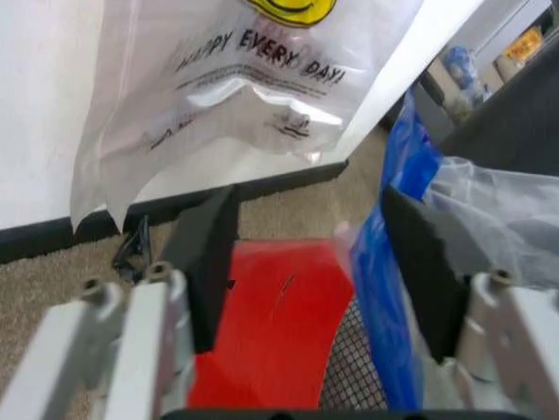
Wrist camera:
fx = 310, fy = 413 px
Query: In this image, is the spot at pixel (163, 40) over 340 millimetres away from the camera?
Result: no
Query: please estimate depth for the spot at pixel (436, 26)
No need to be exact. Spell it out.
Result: five hundred thirty-seven millimetres
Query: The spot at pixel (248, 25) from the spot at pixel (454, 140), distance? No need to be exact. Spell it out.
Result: six hundred eighty-three millimetres
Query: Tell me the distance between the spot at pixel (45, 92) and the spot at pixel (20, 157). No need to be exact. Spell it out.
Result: sixty-seven millimetres
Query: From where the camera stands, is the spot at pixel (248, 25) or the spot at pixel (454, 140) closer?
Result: the spot at pixel (248, 25)
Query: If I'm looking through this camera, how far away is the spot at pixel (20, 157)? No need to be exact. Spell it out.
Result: two hundred eighty-three millimetres
